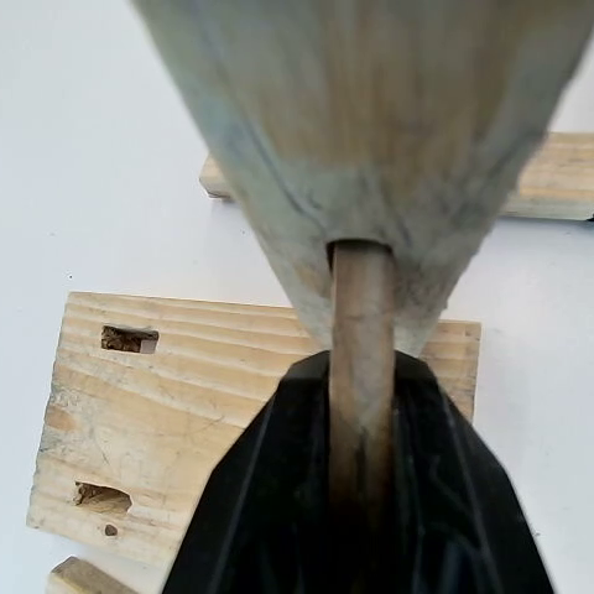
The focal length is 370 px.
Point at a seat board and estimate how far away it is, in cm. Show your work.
Location: (178, 385)
Endpoints: (148, 562), (196, 301)
Span in pixels = √((196 − 148)² + (562 − 301)²) = 265 px
Physical span ≈ 11.6 cm
Distance from the camera = focal length × physical span ÷ span in pixels = 370 × 11.6 ÷ 265 = 16.2 cm
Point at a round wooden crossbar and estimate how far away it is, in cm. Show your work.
Location: (363, 298)
Endpoints: (331, 414), (390, 415)
Span in pixels = √((390 − 331)² + (415 − 414)²) = 59 px
Physical span ≈ 1.1 cm
Distance from the camera = focal length × physical span ÷ span in pixels = 370 × 1.1 ÷ 59 = 6.9 cm
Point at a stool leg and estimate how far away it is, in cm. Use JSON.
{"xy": [567, 176], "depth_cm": 15.5}
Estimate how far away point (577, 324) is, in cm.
16.6
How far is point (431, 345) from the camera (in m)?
0.15
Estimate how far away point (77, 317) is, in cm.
18.1
